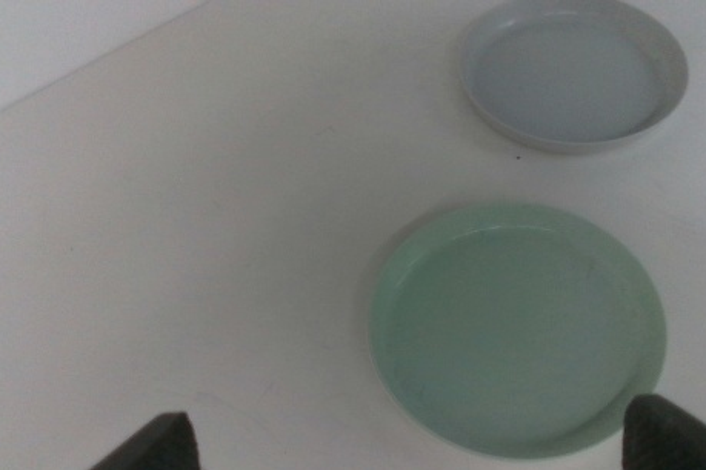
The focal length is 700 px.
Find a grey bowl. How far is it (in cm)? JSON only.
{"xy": [576, 72], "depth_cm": 64.1}
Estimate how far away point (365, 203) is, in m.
0.559
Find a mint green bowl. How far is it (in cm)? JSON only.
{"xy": [519, 326], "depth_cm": 47.9}
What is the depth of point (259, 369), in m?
0.466
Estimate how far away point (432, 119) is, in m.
0.615
